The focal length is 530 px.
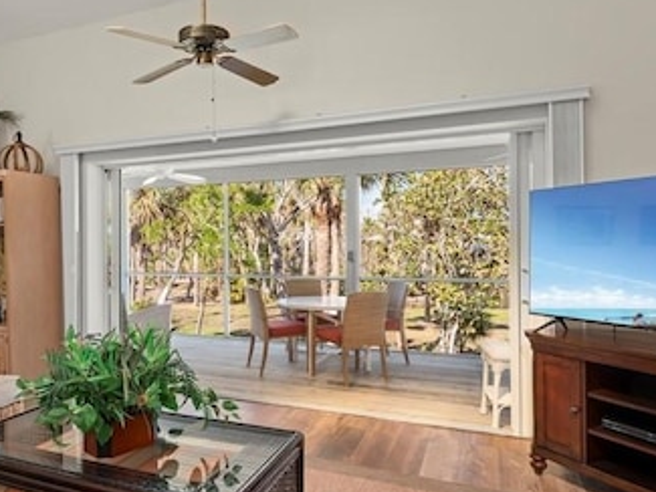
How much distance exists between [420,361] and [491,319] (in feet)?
2.84

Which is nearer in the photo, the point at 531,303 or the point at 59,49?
the point at 531,303

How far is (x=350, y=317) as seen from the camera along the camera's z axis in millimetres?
4586

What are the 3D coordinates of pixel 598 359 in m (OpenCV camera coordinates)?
(1.20, 0.52, 2.60)

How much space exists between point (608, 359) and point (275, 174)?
4167 millimetres

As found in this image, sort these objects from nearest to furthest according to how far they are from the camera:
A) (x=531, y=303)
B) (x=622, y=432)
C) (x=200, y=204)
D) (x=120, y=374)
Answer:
(x=120, y=374) < (x=622, y=432) < (x=531, y=303) < (x=200, y=204)

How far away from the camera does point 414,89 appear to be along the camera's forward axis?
134 inches

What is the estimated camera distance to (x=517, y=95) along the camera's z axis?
10.3 ft

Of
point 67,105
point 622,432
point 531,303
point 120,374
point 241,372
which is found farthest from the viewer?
point 241,372

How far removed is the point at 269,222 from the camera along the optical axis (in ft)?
20.7

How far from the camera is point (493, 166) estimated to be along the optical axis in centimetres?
549

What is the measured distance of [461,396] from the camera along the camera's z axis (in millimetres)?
4369

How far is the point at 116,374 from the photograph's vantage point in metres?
1.69

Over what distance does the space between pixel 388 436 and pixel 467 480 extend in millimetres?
682

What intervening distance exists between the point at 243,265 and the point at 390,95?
11.3 ft

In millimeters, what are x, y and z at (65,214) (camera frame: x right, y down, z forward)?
(-2144, -255, 4085)

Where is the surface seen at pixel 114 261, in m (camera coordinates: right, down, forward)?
(-1.85, 0.13, 4.38)

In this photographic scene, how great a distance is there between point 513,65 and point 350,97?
969mm

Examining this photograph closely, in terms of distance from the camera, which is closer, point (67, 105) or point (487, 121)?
point (487, 121)

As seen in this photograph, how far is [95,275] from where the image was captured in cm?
424

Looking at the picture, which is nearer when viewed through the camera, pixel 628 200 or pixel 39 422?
pixel 39 422

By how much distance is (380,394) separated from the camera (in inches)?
173

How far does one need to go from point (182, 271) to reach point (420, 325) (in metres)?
2.92
